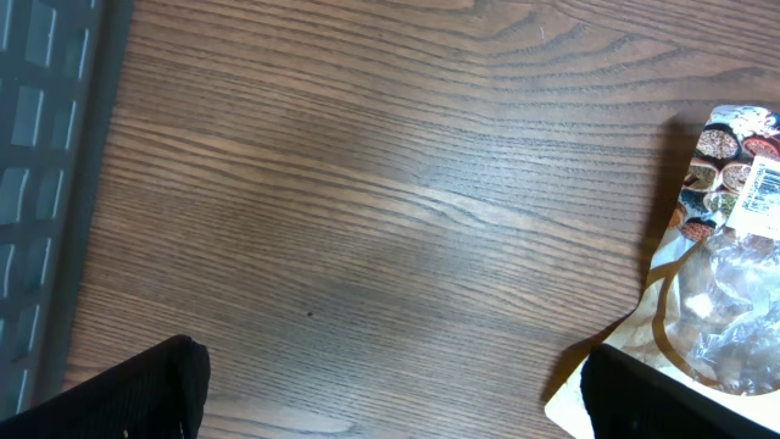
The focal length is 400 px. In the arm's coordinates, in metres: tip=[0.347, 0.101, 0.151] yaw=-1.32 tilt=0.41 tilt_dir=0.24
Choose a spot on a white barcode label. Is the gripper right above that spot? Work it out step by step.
White barcode label: at (753, 218)
Where the gripper would land: (389, 262)
Error right in the picture ≈ 0.190 m
Error up in the picture ≈ 0.032 m
Picture right, in the arm's axes = (cos(yaw), sin(yaw)) = (cos(-1.32), sin(-1.32)) = (0.248, -0.969)
Picture up, in the arm's axes = (-sin(yaw), cos(yaw)) = (0.969, 0.248)
Move = error right × picture right + error up × picture up = 0.190 × (0.248, -0.969) + 0.032 × (0.969, 0.248) = (0.078, -0.176) m
New position = tip + move = (0.347, 0.101) + (0.078, -0.176) = (0.425, -0.075) m
Length of the move = √(0.078² + (-0.176)²) = 0.193 m
Lined up (within 0.02 m)? 0.193 ≥ 0.02, so no
